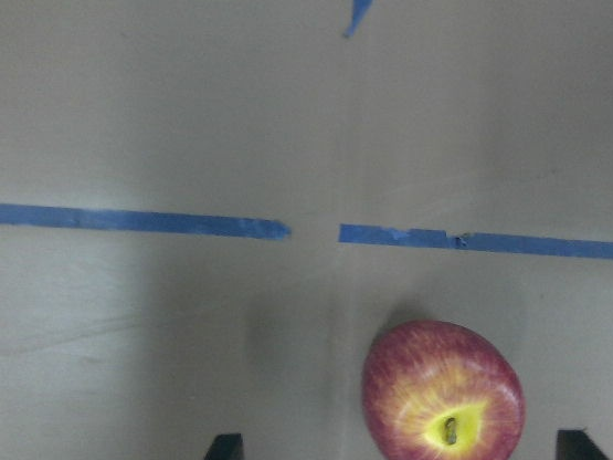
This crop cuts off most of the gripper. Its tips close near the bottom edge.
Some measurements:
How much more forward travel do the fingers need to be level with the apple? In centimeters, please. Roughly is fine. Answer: ~6 centimetres
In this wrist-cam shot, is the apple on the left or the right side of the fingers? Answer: Right
